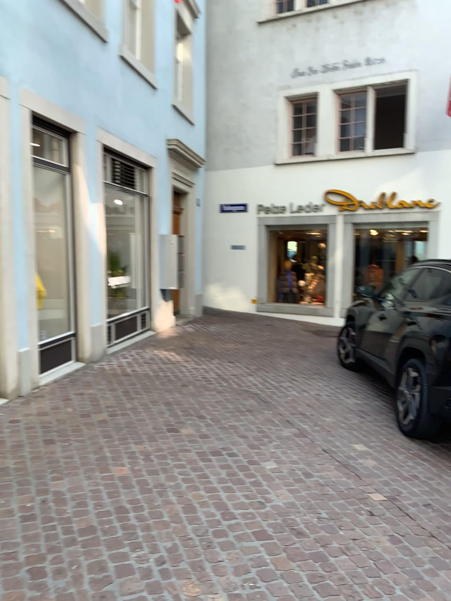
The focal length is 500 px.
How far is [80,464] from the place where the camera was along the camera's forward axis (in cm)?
323

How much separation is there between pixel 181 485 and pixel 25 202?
2.91 meters

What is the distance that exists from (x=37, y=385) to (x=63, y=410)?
76cm

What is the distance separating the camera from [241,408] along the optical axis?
472 centimetres

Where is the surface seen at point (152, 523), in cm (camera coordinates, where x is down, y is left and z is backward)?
(118, 39, -263)

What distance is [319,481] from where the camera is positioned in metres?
3.33

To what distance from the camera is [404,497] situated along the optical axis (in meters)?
3.22

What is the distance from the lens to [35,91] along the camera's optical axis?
4641 millimetres

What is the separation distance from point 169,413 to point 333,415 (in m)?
1.56

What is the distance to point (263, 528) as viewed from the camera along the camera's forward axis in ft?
8.82

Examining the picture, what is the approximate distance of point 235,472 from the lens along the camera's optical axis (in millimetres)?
3340

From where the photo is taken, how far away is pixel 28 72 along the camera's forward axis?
4.57 metres

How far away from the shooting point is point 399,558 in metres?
2.54

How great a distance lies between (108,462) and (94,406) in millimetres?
1153

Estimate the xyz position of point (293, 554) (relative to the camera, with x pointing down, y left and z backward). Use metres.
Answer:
(1.27, -0.33, -2.48)

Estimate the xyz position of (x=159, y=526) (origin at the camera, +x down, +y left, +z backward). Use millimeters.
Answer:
(1188, 349, -2615)
